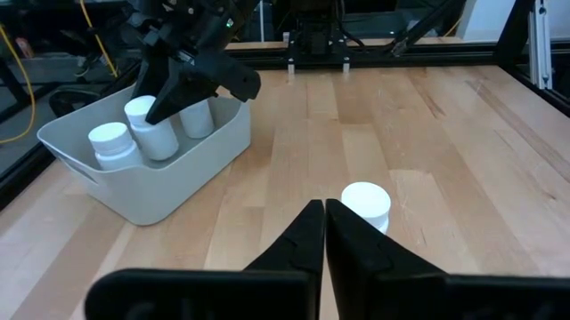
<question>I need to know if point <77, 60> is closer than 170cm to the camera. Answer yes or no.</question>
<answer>no</answer>
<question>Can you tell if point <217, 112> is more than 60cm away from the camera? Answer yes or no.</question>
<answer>no</answer>
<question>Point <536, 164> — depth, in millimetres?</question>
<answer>about 334mm</answer>
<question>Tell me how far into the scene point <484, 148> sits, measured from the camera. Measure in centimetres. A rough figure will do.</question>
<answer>about 36cm</answer>
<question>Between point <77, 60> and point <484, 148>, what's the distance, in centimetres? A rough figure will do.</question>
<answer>about 328cm</answer>
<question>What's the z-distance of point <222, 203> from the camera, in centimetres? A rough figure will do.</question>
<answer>about 31cm</answer>
